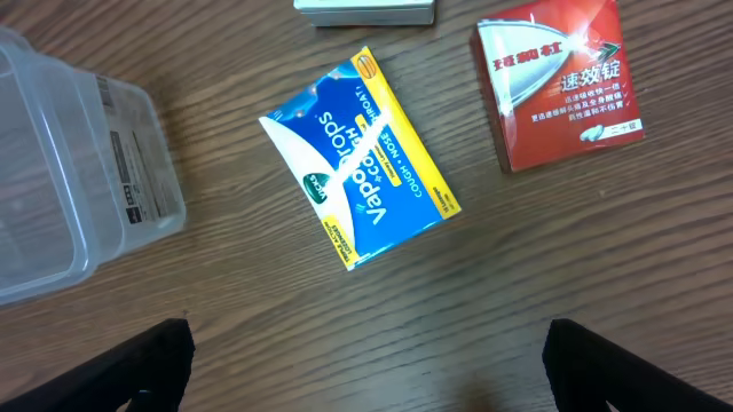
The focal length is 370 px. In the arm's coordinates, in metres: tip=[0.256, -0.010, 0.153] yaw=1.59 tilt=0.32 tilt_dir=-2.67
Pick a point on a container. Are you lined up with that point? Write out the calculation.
Container: pixel (93, 199)
Spot straight below the gripper: (395, 230)
Error right in the image ≈ -0.154 m
Error up in the image ≈ 0.022 m
Image right, in the arm's axes = (cos(yaw), sin(yaw)) = (cos(1.59), sin(1.59)) = (-0.019, 1.000)
Image up, in the arm's axes = (-sin(yaw), cos(yaw)) = (-1.000, -0.019)
Move = error right * image right + error up * image up = -0.154 * (-0.019, 1.000) + 0.022 * (-1.000, -0.019) = (-0.019, -0.154) m
Goal = tip + move = (0.256, -0.010) + (-0.019, -0.154) = (0.237, -0.164) m
Length of the move = sqrt((-0.019)^2 + (-0.154)^2) = 0.155 m
Lined up (within 0.02 m)? 0.155 >= 0.02, so no
